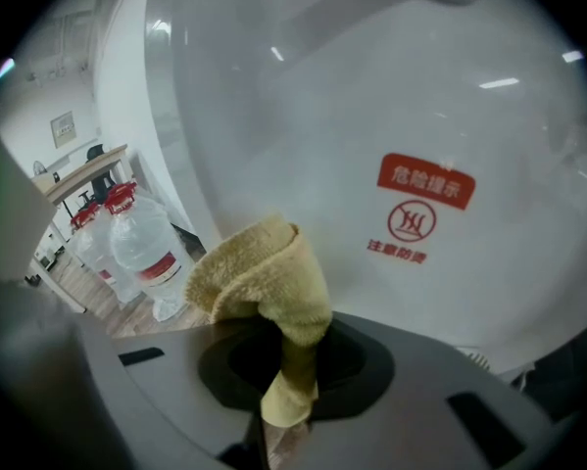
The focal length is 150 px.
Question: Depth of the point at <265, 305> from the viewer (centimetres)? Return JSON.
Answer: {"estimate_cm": 7.9}

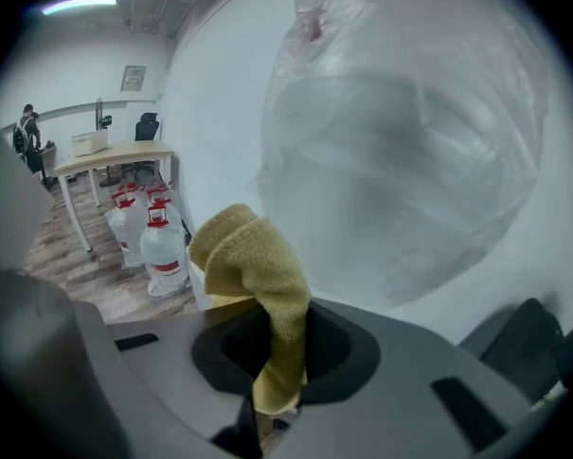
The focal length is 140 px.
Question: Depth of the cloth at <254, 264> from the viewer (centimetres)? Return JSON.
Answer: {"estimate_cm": 7.9}

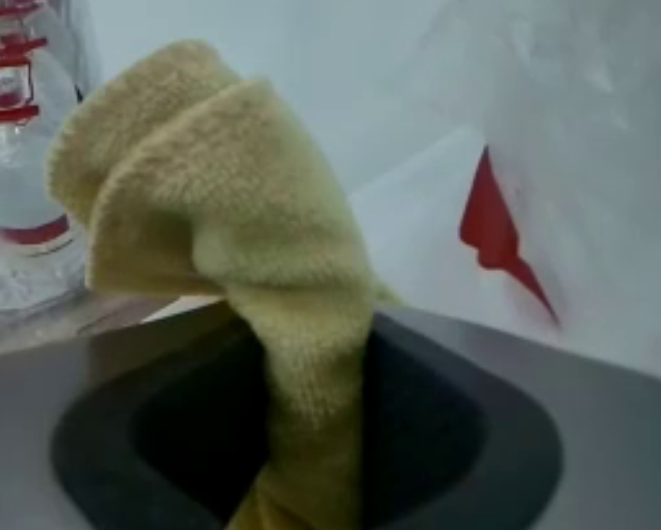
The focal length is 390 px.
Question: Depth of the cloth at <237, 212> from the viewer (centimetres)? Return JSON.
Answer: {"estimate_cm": 8.2}

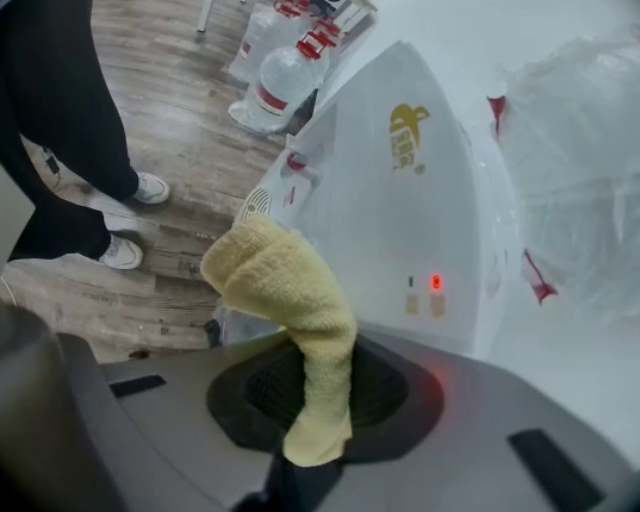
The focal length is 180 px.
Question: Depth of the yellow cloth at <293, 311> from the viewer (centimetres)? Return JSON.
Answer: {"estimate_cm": 8.3}

